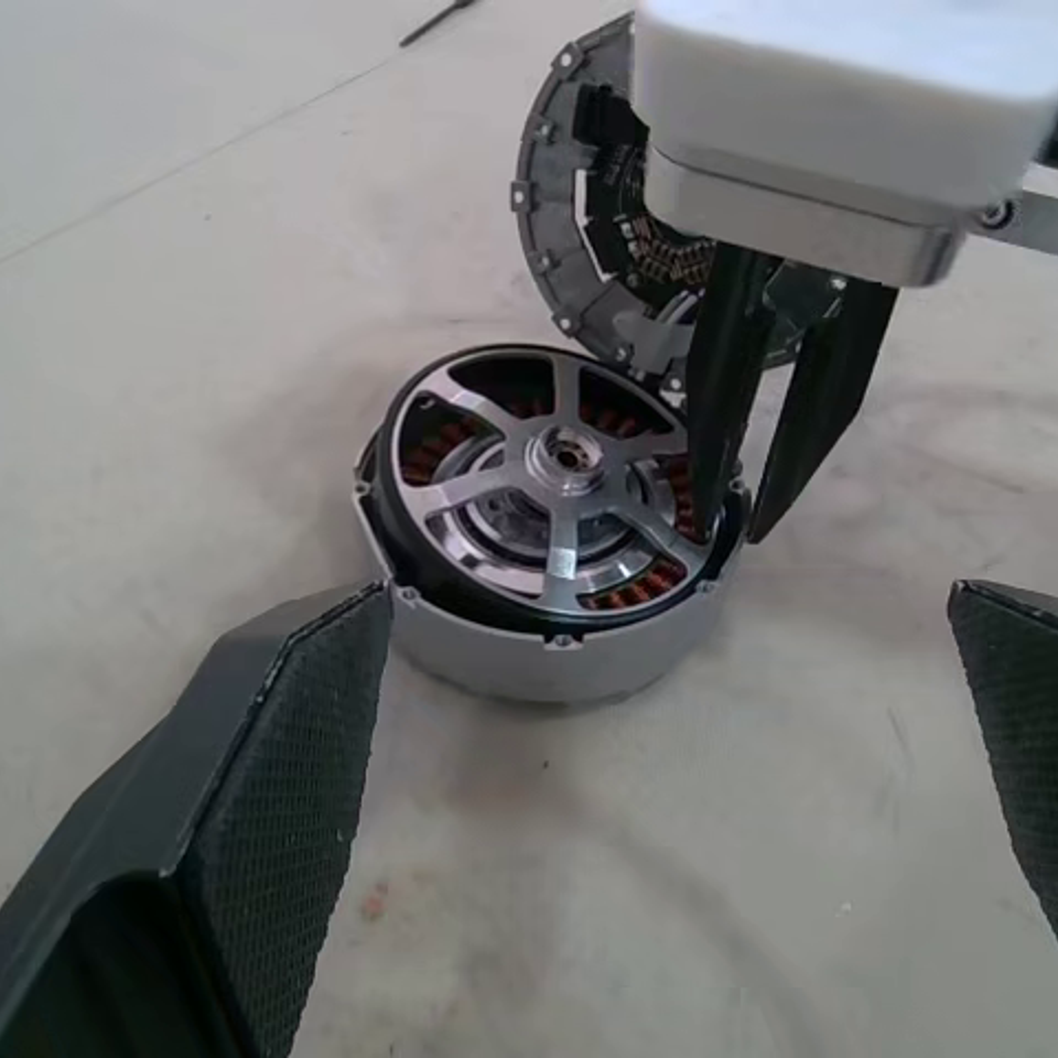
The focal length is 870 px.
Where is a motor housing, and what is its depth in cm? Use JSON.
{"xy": [532, 653], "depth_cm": 17.9}
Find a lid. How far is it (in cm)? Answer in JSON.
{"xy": [569, 199], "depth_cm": 19.5}
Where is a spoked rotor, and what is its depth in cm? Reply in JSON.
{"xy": [556, 463], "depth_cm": 19.8}
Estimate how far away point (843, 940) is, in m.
0.167
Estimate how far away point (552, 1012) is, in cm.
15.6
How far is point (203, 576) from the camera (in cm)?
21.6
